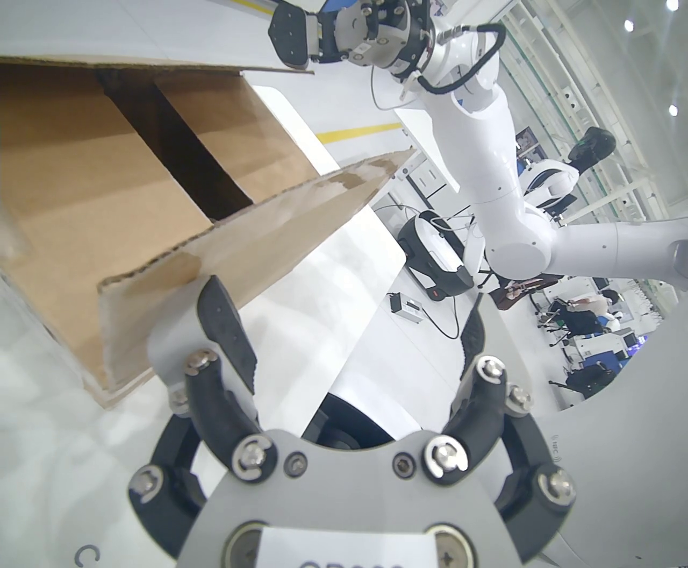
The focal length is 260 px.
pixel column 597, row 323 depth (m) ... 4.07
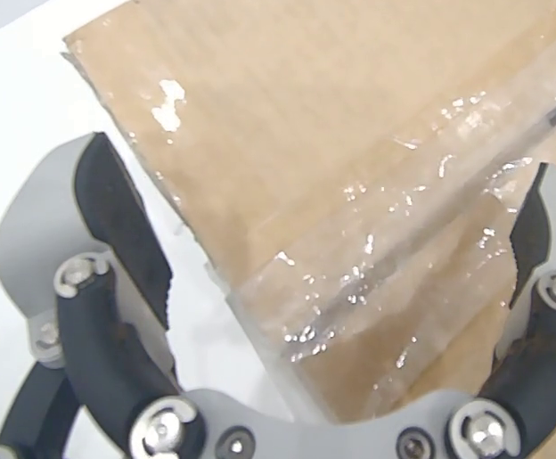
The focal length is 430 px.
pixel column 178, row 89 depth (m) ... 0.13
